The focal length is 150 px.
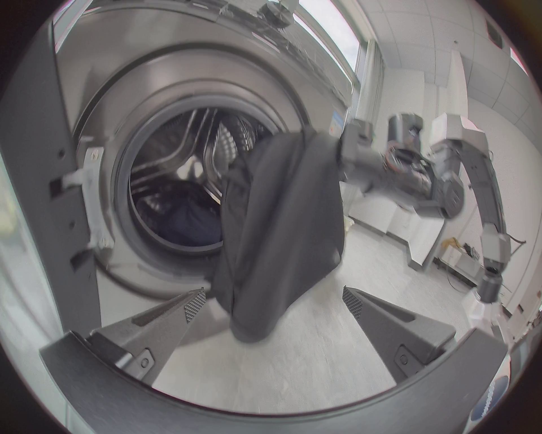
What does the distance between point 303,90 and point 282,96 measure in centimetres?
4.7

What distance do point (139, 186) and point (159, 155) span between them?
110 mm

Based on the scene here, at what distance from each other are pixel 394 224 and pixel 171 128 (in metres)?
2.83

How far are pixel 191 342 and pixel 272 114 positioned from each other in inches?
23.04

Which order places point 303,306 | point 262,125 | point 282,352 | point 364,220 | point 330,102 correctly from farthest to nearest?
point 364,220
point 303,306
point 282,352
point 330,102
point 262,125

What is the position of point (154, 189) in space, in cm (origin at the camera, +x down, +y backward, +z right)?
(-8.4, -37.3, -35.6)

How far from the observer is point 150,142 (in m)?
0.31

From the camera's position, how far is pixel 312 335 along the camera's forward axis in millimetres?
428

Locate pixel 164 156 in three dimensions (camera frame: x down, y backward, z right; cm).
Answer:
(-17.7, -34.9, -30.9)

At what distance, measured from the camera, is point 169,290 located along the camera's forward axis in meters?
0.23

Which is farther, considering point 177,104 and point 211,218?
point 211,218

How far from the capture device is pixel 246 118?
211 millimetres

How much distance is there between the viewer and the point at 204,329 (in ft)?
1.07

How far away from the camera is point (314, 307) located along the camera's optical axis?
0.56 m

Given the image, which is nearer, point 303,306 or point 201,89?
point 201,89

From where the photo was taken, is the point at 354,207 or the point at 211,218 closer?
the point at 211,218

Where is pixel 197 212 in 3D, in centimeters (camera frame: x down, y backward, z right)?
(-1.3, -37.2, -19.9)

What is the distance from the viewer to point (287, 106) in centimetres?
22.5

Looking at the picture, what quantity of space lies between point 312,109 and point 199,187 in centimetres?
40.6

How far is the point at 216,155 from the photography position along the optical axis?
453 mm

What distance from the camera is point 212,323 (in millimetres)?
343

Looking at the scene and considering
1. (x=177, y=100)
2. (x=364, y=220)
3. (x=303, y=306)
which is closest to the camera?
(x=177, y=100)

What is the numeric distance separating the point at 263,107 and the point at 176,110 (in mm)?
133
